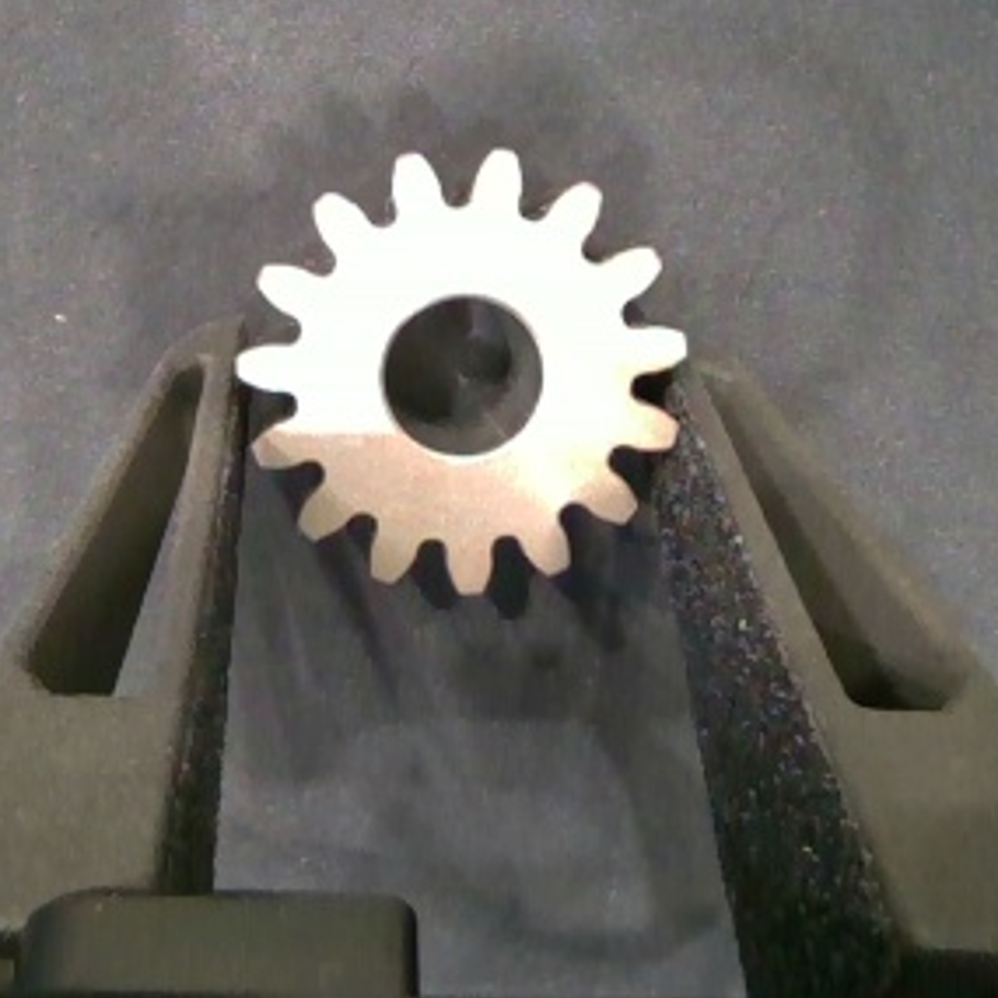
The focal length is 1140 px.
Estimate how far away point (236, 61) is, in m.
0.126
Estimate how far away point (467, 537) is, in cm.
11.3
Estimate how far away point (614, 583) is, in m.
0.136
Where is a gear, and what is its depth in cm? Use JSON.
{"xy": [474, 253], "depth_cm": 11.1}
